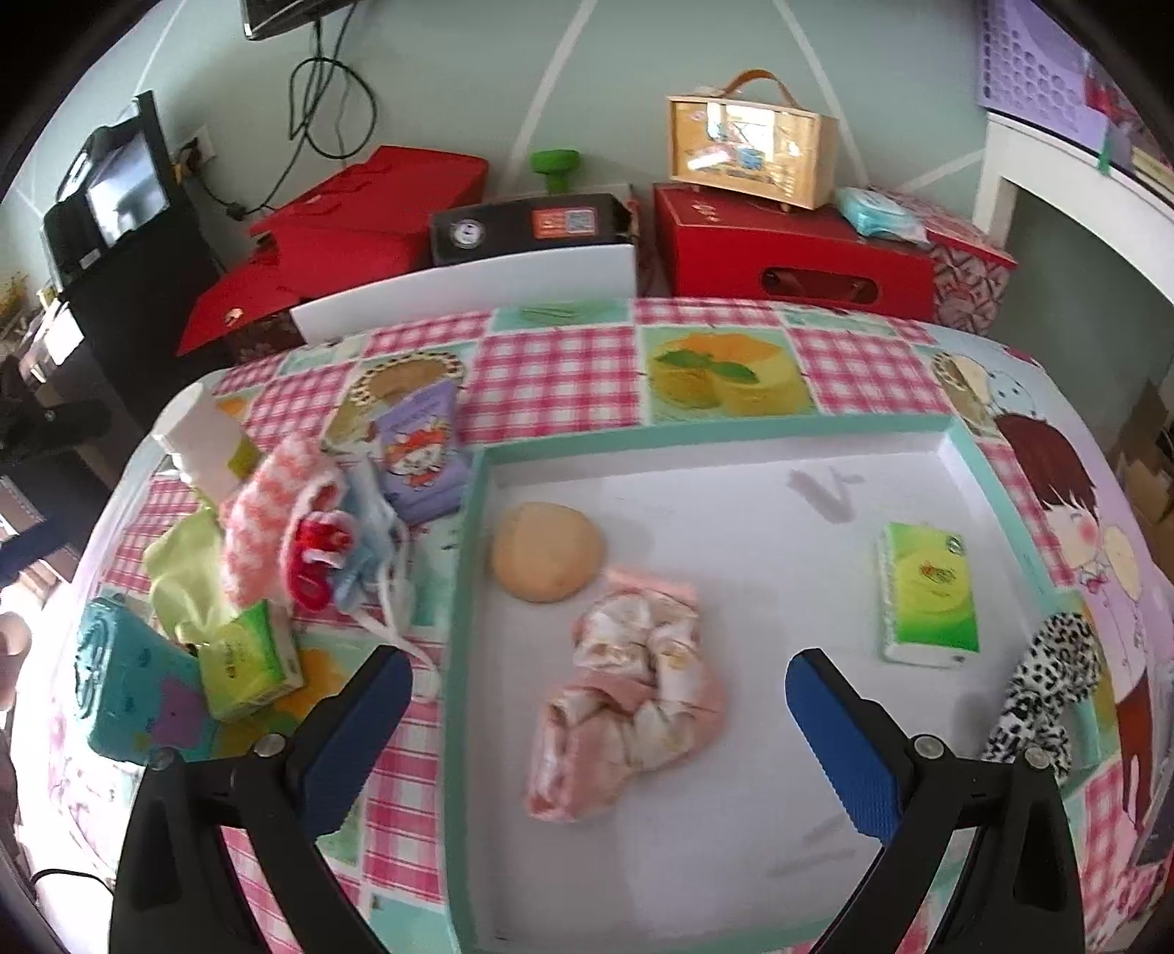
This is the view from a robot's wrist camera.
Question: Which object lies further away from the lens, the white tray located at (x=470, y=588) or the pink scrunched cloth located at (x=632, y=690)?
Answer: the white tray

Question: Which object lies further away from the lens, the purple cartoon packet located at (x=423, y=456) or the tan bun-shaped toy located at (x=547, y=551)?
Answer: the purple cartoon packet

Question: Tell me how wide the tan bun-shaped toy located at (x=547, y=551) is.
Answer: 5.2 centimetres

Question: distance camera the green tissue pack located at (x=929, y=595)
Answer: 15.5 centimetres

